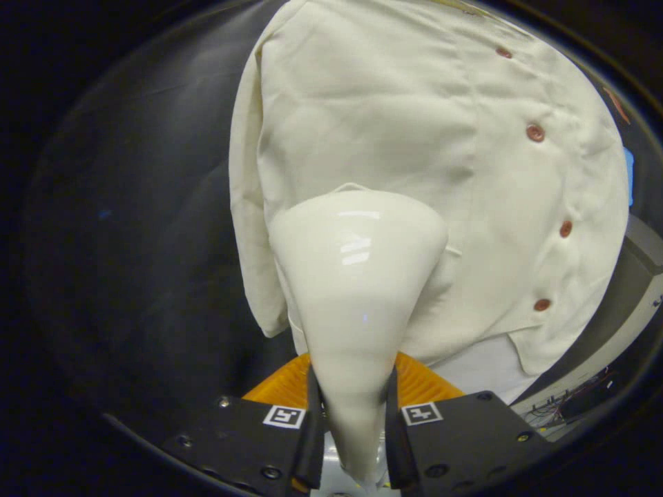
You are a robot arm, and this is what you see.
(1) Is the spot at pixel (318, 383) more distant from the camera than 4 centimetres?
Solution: yes
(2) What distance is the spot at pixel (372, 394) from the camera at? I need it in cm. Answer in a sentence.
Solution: From the viewpoint of this photo, the spot at pixel (372, 394) is 8.7 centimetres away.
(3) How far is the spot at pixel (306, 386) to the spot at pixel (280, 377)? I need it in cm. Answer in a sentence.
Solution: From the spot at pixel (306, 386) to the spot at pixel (280, 377) it is 1.6 centimetres.
